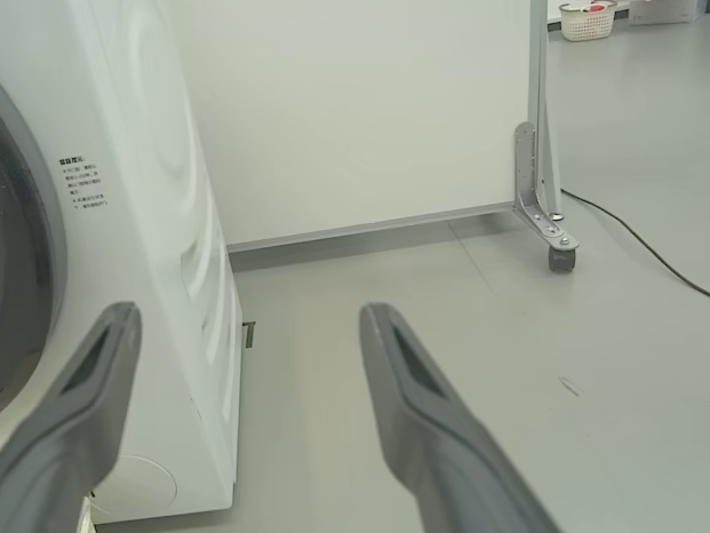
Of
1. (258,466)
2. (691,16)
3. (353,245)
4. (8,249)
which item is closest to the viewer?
(8,249)

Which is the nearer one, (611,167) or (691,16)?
(611,167)

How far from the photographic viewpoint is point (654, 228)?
1.16 metres

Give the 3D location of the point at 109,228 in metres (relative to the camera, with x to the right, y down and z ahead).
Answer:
(-0.192, -0.031, 0.420)

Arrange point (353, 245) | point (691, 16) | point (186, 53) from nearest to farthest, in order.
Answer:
1. point (186, 53)
2. point (353, 245)
3. point (691, 16)

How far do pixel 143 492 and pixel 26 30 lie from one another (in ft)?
1.54

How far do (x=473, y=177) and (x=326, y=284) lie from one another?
33.0 cm

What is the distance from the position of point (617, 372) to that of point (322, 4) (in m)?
0.67

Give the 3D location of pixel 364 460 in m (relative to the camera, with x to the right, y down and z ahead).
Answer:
(0.010, 0.235, 0.706)

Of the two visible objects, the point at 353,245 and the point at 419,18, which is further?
the point at 353,245

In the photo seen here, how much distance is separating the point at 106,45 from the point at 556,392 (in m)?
0.68

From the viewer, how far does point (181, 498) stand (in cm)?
59.0

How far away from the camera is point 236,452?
0.66m

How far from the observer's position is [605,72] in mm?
2138

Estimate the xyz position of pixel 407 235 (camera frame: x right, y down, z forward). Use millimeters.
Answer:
(105, -66, 1236)

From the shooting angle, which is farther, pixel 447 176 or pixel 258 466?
pixel 447 176

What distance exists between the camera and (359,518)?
0.63 metres

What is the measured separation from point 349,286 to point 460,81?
0.40 metres

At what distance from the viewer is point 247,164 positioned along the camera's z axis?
1.02 meters

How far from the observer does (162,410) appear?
0.52 metres

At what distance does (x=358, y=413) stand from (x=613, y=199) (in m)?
0.79

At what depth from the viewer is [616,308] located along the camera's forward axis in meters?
0.96

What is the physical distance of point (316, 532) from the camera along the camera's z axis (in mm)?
614
